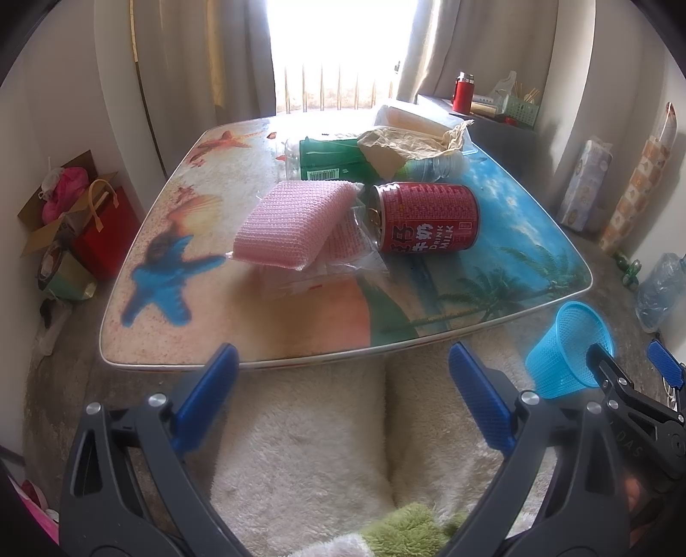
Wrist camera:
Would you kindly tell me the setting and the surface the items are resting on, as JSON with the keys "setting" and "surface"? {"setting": "indoor room with a curtained window", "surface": "table with a beach-themed print"}
What does the red milk can located at (429,217) measure across, in centimeters? Number only. 6.1
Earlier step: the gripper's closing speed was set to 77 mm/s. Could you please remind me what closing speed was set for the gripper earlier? 77 mm/s
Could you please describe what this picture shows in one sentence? Robot gripper arms with blue pads reach toward a beach-printed table holding pink sponges, a red can and some packaging, in a room with a bright window.
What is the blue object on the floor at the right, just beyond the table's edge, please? A blue plastic basket
